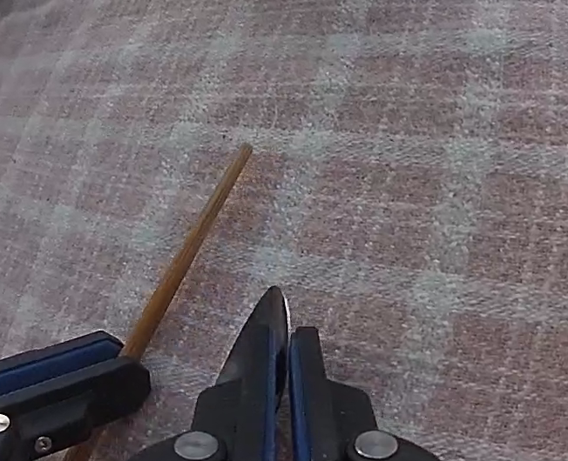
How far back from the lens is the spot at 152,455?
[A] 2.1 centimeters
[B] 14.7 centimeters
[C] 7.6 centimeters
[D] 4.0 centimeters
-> [C] 7.6 centimeters
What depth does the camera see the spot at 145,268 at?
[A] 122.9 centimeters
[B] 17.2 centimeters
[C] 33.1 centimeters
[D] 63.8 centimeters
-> [B] 17.2 centimeters
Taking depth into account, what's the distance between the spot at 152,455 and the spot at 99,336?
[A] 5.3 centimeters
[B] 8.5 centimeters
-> [B] 8.5 centimeters
